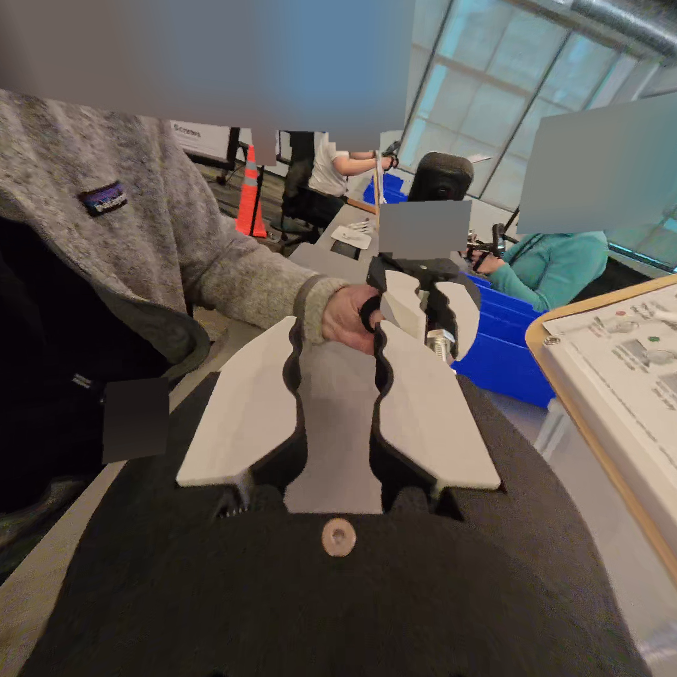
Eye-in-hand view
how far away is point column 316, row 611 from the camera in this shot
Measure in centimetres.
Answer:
4.2 centimetres
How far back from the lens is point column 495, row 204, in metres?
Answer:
4.569 metres
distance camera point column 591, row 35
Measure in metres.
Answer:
3.475 metres
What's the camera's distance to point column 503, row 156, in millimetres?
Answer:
4262 millimetres
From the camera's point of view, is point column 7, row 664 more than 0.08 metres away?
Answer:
Yep
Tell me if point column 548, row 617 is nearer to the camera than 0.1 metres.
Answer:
Yep
